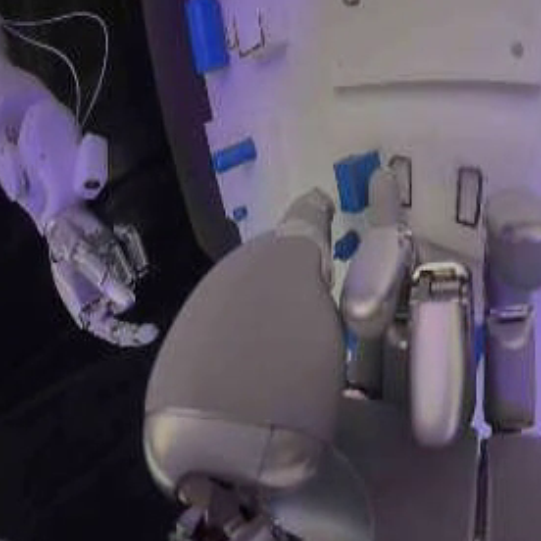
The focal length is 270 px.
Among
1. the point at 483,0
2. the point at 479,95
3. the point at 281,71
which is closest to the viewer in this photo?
the point at 483,0

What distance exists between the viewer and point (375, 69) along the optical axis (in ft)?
0.35

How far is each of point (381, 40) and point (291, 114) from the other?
90mm

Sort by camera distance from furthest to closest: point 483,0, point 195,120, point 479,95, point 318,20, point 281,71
point 195,120, point 281,71, point 318,20, point 479,95, point 483,0

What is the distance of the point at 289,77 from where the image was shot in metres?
0.17

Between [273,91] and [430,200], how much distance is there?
5.32 inches

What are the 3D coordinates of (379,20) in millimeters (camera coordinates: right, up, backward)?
(45, 93, -94)

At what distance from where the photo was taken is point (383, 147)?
0.415 ft

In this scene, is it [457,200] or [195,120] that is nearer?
[457,200]

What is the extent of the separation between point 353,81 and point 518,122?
3.28 inches

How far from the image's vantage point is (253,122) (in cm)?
22.2

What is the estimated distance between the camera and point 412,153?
11.3 centimetres

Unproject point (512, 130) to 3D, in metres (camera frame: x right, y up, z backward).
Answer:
(0.093, 0.044, -0.069)

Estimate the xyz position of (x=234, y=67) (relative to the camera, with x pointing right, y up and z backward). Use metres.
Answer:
(-0.040, 0.147, -0.220)

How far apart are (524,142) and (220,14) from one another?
9.65 inches

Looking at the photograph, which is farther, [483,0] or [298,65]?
[298,65]

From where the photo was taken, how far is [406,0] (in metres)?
0.08

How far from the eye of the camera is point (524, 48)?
0.165ft

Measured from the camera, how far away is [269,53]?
6.87 inches

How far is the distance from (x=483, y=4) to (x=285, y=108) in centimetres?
14.3

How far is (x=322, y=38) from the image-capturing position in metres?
0.13

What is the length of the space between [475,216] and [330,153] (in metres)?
0.10

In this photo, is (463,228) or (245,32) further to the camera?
(245,32)
